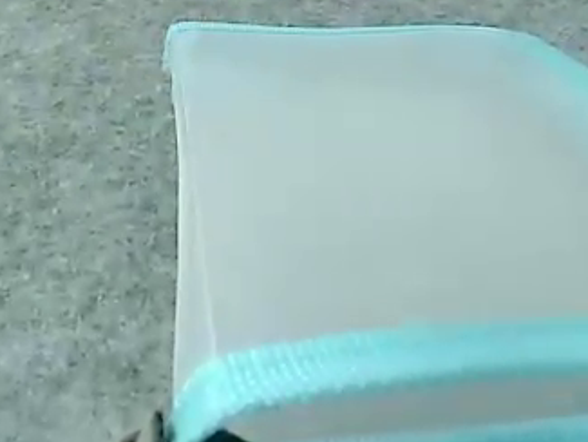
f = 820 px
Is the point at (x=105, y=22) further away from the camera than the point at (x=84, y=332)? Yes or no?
Yes

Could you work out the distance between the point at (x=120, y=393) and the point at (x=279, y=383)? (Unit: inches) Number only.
4.0

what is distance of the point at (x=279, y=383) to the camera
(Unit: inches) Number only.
4.7

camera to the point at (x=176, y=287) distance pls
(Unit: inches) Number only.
8.9

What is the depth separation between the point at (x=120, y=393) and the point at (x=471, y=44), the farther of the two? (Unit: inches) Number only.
2.0

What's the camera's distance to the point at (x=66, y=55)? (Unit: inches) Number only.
11.0

